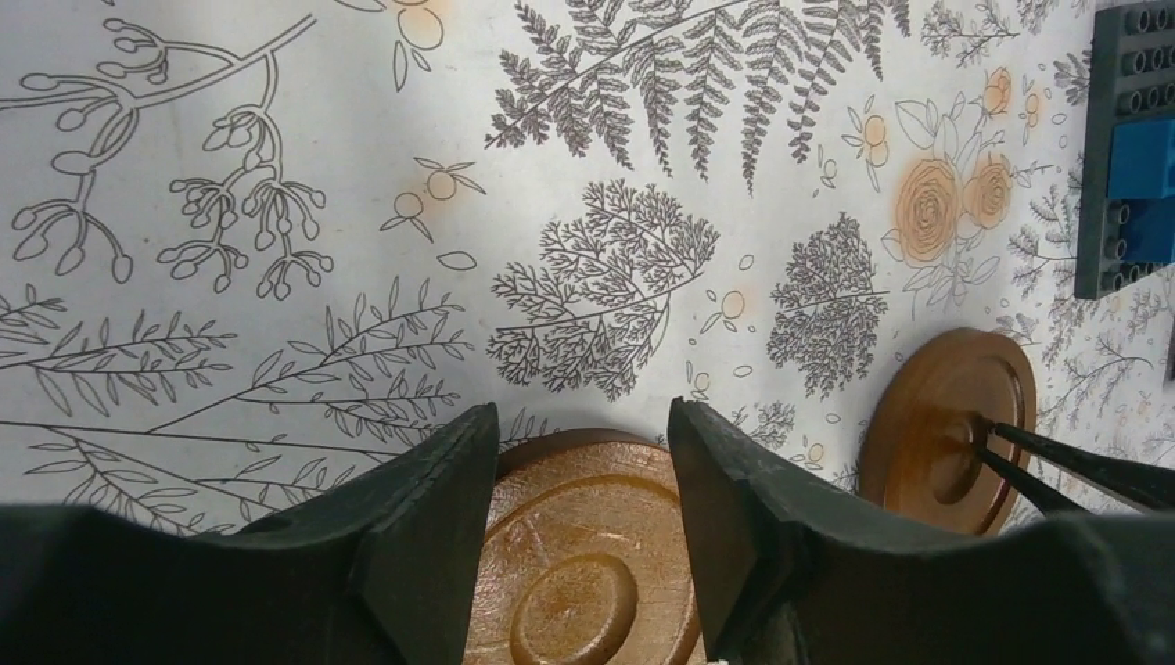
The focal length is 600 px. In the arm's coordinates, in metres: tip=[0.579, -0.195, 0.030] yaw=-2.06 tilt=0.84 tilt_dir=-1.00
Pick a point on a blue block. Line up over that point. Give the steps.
Blue block: at (1143, 139)
Spot straight below the gripper: (556, 400)
Error right in the image ≈ 0.264 m
Error up in the image ≈ 0.086 m
Image right, in the arm's axes = (cos(yaw), sin(yaw)) = (cos(-2.06), sin(-2.06)) = (-0.470, -0.883)
Image up, in the arm's axes = (-sin(yaw), cos(yaw)) = (0.883, -0.470)
Move = error right × image right + error up × image up = 0.264 × (-0.470, -0.883) + 0.086 × (0.883, -0.470) = (-0.048, -0.274) m
Target = tip + move = (0.579, -0.195) + (-0.048, -0.274) = (0.531, -0.469) m
Length of the move = √((-0.048)² + (-0.274)²) = 0.278 m
Lined up already (within 0.02 m)? 0.278 ≥ 0.02, so no
